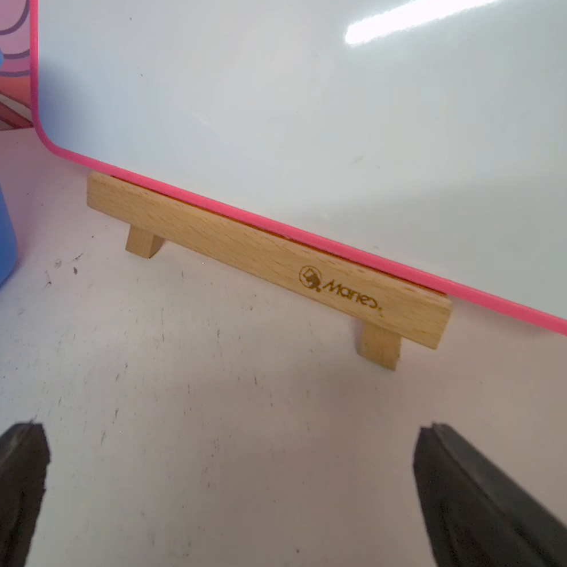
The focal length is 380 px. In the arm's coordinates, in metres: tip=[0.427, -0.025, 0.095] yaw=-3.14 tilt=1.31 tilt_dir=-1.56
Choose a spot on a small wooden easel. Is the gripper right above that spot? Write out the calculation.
Small wooden easel: pixel (272, 253)
Where the gripper would land: (241, 540)
Offset right in the image ≈ 0.014 m
Offset up in the image ≈ 0.091 m
Image right, in the arm's axes = (cos(yaw), sin(yaw)) = (cos(-3.14), sin(-3.14)) = (-1.000, -0.002)
Image up, in the arm's axes = (-sin(yaw), cos(yaw)) = (0.002, -1.000)
Move = offset right * image right + offset up * image up = 0.014 * (-1.000, -0.002) + 0.091 * (0.002, -1.000) = (-0.014, -0.091) m
Goal = tip + move = (0.427, -0.025) + (-0.014, -0.091) = (0.413, -0.116) m
Distance to move = sqrt((-0.014)^2 + (-0.091)^2) = 0.092 m
Lined up (within 0.02 m)? 0.092 >= 0.02, so no
